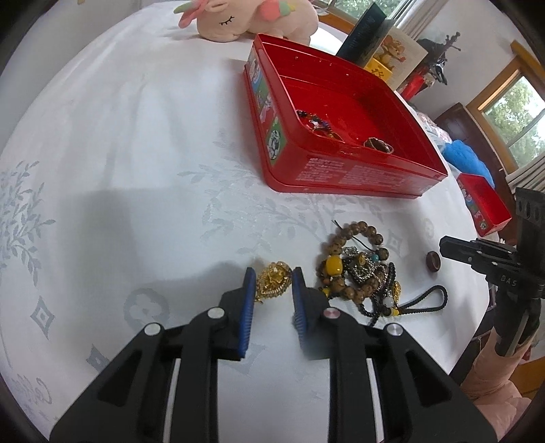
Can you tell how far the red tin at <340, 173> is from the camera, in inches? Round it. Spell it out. seven inches
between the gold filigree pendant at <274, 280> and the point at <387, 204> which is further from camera the point at <387, 204>
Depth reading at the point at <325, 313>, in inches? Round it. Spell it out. three inches
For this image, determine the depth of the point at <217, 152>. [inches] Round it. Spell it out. seven inches
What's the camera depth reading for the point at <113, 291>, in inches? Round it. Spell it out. four inches
